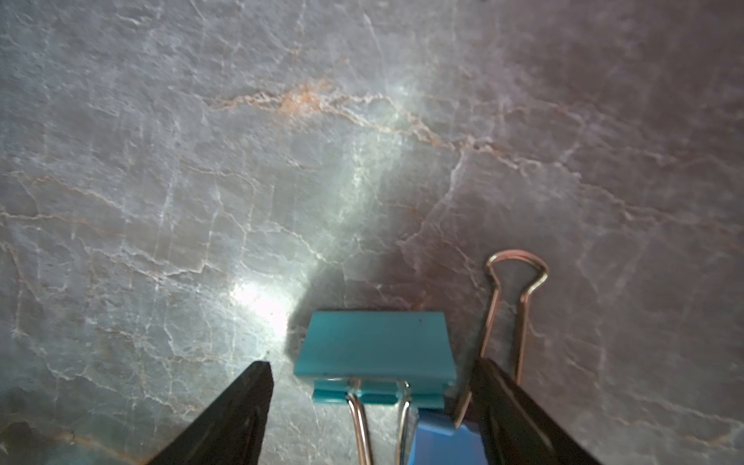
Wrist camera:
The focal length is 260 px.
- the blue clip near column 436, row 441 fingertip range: 3.8 centimeters
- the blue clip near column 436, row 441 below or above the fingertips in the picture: below
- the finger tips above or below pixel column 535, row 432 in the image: above
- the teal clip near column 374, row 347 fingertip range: 1.4 centimeters
